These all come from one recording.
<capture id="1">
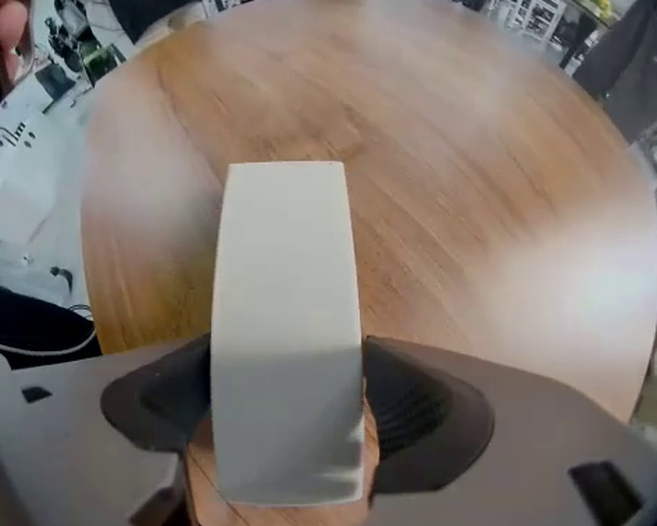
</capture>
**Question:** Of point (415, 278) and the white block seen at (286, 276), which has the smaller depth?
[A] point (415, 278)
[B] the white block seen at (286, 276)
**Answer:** B

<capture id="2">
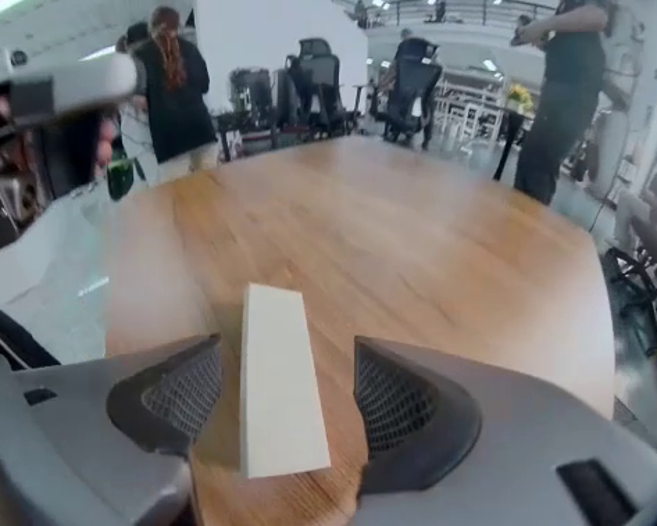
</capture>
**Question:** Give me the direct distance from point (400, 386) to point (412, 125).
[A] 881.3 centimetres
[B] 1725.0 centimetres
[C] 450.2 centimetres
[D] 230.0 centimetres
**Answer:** D

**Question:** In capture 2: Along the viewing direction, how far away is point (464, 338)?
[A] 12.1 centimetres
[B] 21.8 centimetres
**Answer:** B

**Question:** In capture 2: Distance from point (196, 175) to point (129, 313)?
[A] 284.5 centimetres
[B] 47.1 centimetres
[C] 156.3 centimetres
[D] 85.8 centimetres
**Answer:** B

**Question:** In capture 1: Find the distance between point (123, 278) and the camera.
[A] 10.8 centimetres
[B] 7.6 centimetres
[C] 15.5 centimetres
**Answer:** A

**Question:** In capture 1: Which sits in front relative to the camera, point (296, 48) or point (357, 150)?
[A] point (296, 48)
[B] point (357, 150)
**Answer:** B

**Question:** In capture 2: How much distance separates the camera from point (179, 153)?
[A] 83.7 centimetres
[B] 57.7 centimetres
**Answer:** A

